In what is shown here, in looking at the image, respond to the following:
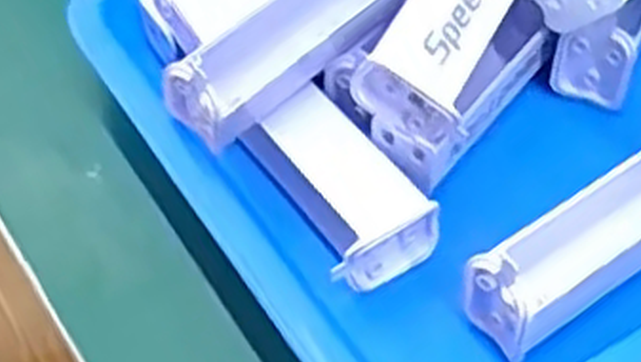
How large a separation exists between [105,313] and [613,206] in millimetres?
199

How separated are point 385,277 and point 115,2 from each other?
162 millimetres

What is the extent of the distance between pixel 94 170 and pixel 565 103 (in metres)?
0.186

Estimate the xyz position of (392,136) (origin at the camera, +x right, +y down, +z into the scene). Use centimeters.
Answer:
(2.5, -1.6, 37.1)

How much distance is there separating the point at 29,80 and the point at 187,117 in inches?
4.57

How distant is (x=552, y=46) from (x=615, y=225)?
3.01 inches

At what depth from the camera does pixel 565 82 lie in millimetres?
417

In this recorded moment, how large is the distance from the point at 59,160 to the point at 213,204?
0.078m

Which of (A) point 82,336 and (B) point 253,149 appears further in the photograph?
(A) point 82,336

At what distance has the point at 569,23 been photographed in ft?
1.300

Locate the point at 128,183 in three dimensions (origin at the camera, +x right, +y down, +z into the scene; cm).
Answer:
(-7.3, 0.1, 40.6)

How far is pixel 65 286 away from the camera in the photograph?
0.419 metres

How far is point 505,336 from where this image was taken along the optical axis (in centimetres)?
33.9

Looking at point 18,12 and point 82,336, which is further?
point 18,12

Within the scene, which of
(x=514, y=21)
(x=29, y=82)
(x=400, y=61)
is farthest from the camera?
(x=29, y=82)

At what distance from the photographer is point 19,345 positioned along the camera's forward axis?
2.794 feet

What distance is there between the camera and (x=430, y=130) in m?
0.368

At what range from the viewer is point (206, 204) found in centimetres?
37.3

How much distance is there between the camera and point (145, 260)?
16.19 inches

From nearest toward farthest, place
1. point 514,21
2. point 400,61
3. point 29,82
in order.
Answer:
point 400,61
point 514,21
point 29,82

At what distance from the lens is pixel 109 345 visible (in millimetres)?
430

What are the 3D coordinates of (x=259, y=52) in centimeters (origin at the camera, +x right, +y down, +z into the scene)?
(-2.3, -4.8, 39.9)
